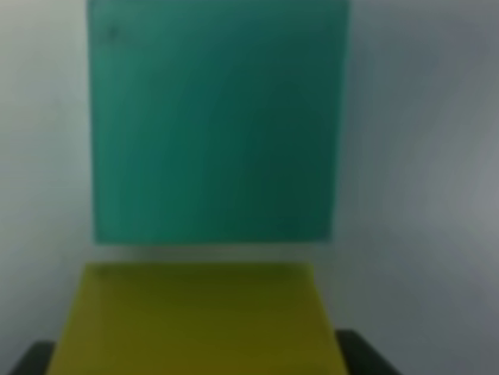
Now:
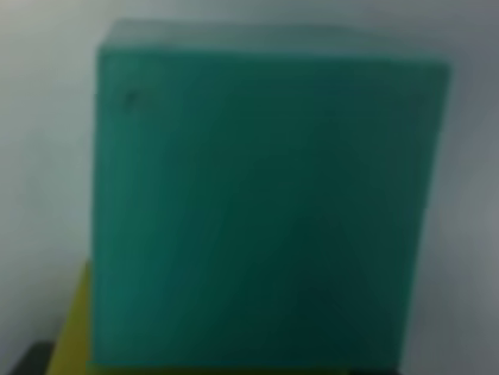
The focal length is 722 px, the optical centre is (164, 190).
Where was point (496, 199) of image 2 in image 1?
[430, 127]
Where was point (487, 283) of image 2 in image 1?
[431, 201]
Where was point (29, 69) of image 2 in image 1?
[32, 49]
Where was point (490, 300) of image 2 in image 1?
[435, 215]
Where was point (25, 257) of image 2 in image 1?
[41, 207]
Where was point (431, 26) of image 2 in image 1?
out of view
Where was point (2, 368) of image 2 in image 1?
on the gripper
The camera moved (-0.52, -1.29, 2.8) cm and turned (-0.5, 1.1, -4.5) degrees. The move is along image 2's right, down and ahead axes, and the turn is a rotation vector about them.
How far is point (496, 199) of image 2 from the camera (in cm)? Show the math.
In image 1: (430, 127)
Lens distortion: small
Without the rotation = (430, 127) rotated by (0.5, -1.1, 4.5) degrees = (419, 142)
Parallax in x = 419 - 496 = -77 px
Pixels from centre = 419 - 164 = 255 px
Depth = (focal length · move right - pixels from centre · move ahead) / parallax = (722 · (-0.52) - 255 · 2.8) / (-77) = (-375.44 - 714) / (-77) = -1089.44 / (-77) = 14.1 cm
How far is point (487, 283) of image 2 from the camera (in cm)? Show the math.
In image 1: (431, 201)
Lens distortion: small
Without the rotation = (431, 201) rotated by (0.5, -1.1, 4.5) degrees = (414, 215)
Parallax in x = 414 - 487 = -73 px
Pixels from centre = 414 - 164 = 250 px
Depth = (focal length · move right - pixels from centre · move ahead) / parallax = (722 · (-0.52) - 250 · 2.8) / (-73) = (-375.44 - 700) / (-73) = -1075.44 / (-73) = 14.7 cm
